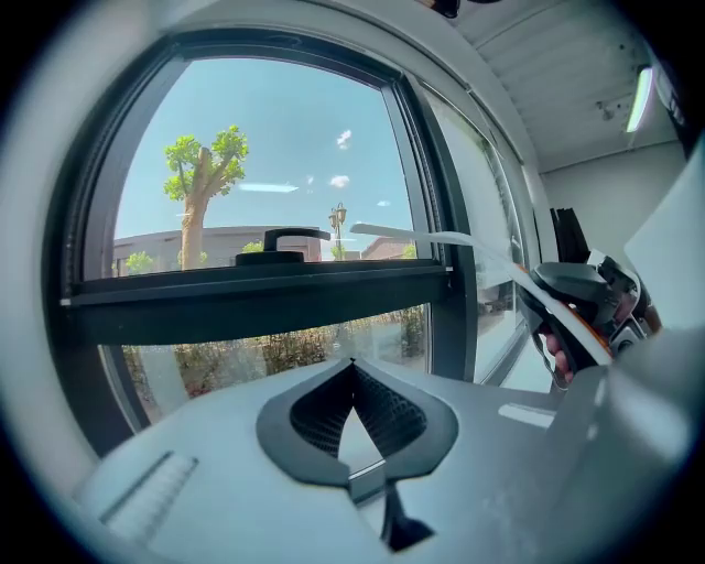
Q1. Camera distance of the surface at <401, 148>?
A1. 0.428 m

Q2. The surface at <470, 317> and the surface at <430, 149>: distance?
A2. 0.495 m

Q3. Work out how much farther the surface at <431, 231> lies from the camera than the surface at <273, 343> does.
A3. 0.119 m

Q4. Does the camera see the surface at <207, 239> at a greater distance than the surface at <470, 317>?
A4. no

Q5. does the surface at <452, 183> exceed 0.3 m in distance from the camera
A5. yes

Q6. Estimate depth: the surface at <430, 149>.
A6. 0.389 m

